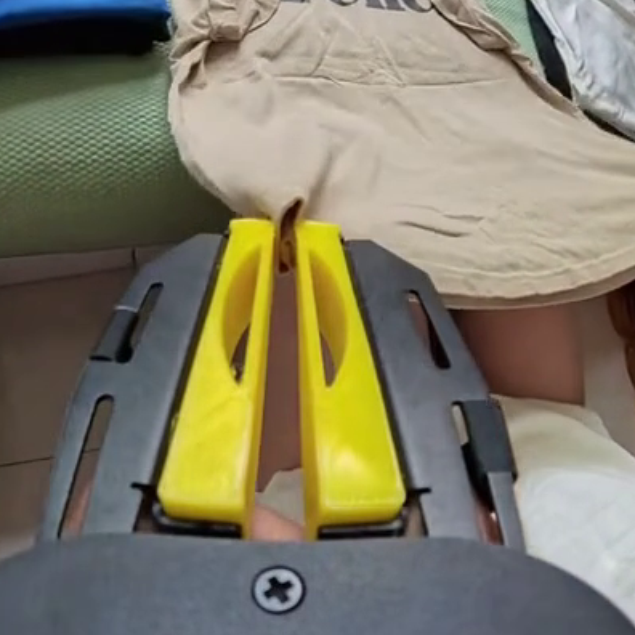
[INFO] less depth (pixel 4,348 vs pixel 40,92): pixel 40,92
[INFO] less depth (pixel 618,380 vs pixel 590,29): pixel 590,29
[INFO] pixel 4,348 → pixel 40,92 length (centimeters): 55.8
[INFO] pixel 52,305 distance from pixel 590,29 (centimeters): 116.3
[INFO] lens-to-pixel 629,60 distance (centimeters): 66.4
